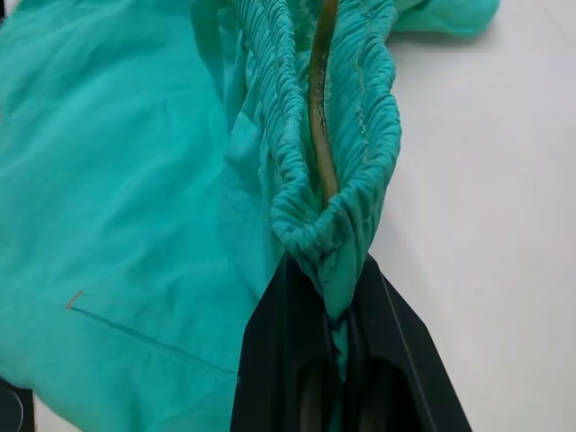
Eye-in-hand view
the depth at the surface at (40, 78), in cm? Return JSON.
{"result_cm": 20.8}
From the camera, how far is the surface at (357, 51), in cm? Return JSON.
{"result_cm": 9.0}
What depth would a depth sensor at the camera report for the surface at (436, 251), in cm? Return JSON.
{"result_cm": 20.5}
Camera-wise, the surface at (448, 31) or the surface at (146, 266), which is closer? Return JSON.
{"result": "surface at (146, 266)"}
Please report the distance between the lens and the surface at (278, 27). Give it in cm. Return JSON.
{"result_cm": 10.8}
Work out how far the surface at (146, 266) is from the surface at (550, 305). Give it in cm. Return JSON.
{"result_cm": 22.4}
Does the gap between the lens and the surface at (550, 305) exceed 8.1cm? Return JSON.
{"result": true}
